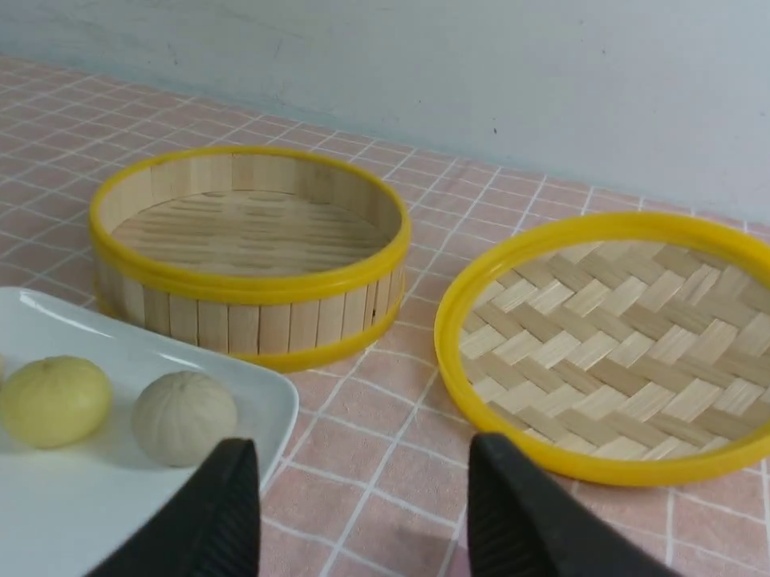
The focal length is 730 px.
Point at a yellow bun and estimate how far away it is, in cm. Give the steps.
Location: (55, 393)
Edge pixels: (44, 359), (66, 444)
Size in pixels = √((66 − 44)² + (444 − 359)²) = 88 px
True size ≈ 4.6 cm
Depth = focal length × true size / size in pixels = 730 × 4.6 / 88 = 38.2 cm
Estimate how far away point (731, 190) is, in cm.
70.4
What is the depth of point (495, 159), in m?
0.795
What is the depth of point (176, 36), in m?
0.905
